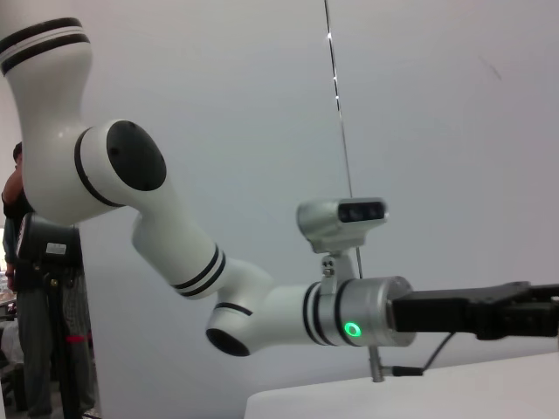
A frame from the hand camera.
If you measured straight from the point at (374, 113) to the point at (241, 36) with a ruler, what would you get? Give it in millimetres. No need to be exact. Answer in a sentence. The point at (241, 36) lies at a distance from the point at (374, 113) of about 237 mm.
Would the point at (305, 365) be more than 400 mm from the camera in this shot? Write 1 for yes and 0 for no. 1
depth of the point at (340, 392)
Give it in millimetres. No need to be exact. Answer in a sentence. The camera is separated from the point at (340, 392) by 767 mm.
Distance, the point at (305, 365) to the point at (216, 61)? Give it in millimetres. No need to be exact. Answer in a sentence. The actual distance between the point at (305, 365) and the point at (216, 61) is close to 483 mm.
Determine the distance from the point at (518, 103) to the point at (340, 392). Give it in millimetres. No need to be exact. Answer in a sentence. The actual distance between the point at (518, 103) and the point at (340, 392) is close to 513 mm.
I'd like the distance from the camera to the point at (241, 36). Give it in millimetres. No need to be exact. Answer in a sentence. The point at (241, 36) lies at roughly 817 mm from the camera.
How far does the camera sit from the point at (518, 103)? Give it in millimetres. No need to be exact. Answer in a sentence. The point at (518, 103) sits 820 mm from the camera.
